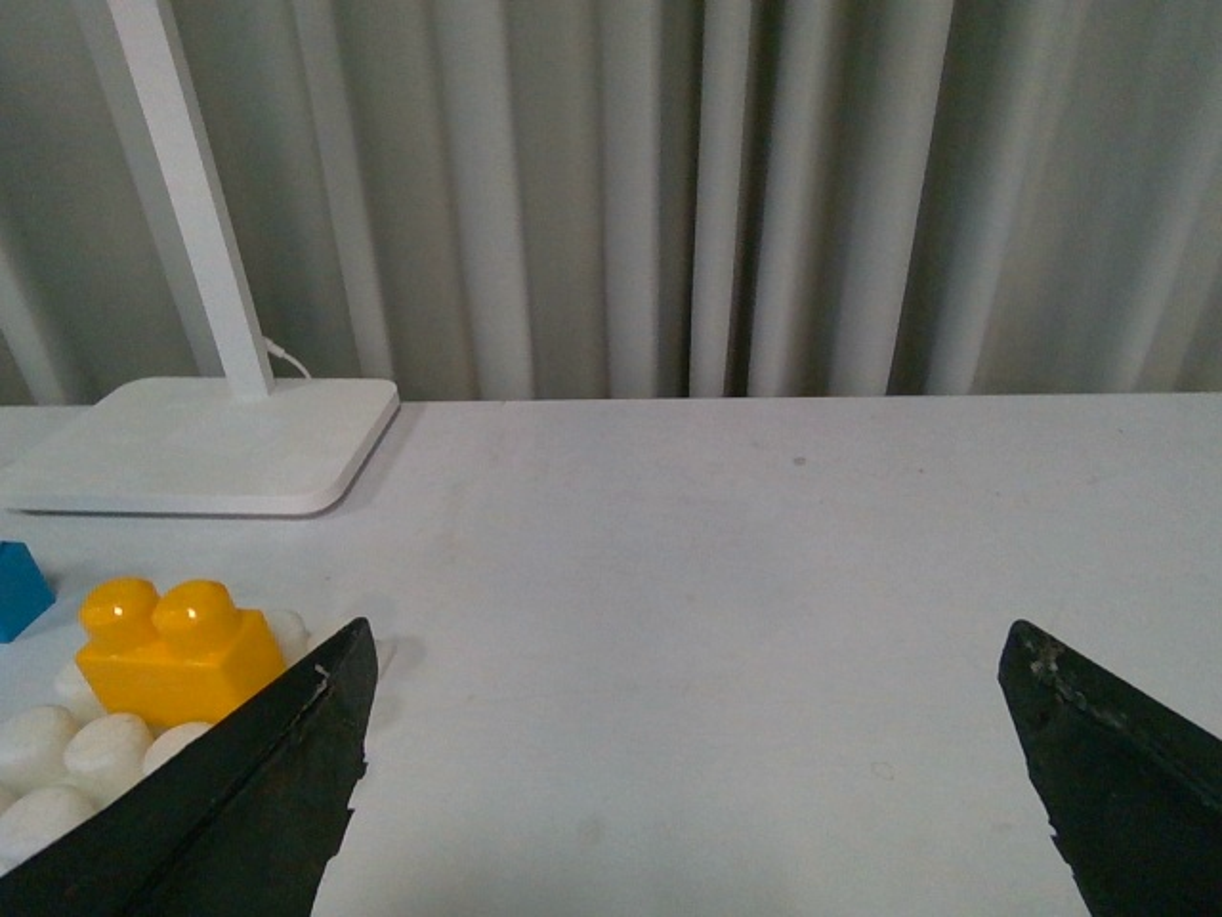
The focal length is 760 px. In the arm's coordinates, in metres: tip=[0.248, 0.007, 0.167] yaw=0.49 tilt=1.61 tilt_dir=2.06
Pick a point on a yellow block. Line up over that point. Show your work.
Yellow block: at (167, 648)
Going straight down, the gripper lands: below the image
Gap right in the image ≈ -0.168 m
Gap up in the image ≈ 0.125 m
Image right, in the arm's axes = (cos(yaw), sin(yaw)) = (cos(0.49), sin(0.49)) = (0.882, 0.471)
Image up, in the arm's axes = (-sin(yaw), cos(yaw)) = (-0.471, 0.882)
Move = gap right × image right + gap up × image up = -0.168 × (0.882, 0.471) + 0.125 × (-0.471, 0.882) = (-0.207, 0.031) m
Target = tip + move = (0.248, 0.007) + (-0.207, 0.031) = (0.041, 0.038) m
Distance to move = √((-0.207)² + 0.031²) = 0.209 m
Lined up to begin with (within 0.02 m)? 0.209 ≥ 0.02, so no
